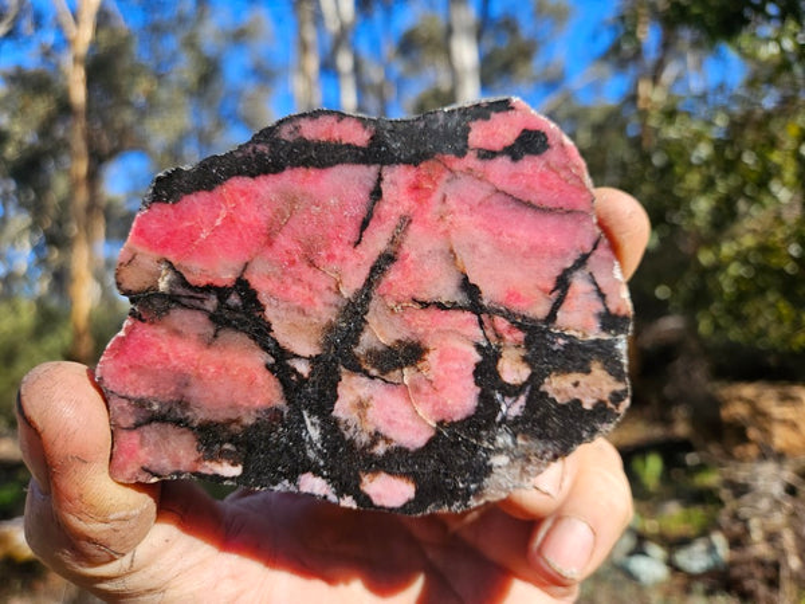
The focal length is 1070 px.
- Does the polished rhodonite slab near (370,313) measure wider than 3 inches across? True or false?
- true
- Tell me the distance from the viewpoint to the polished rhodonite slab near (370,313). Roughly is fine.
- about 10 inches
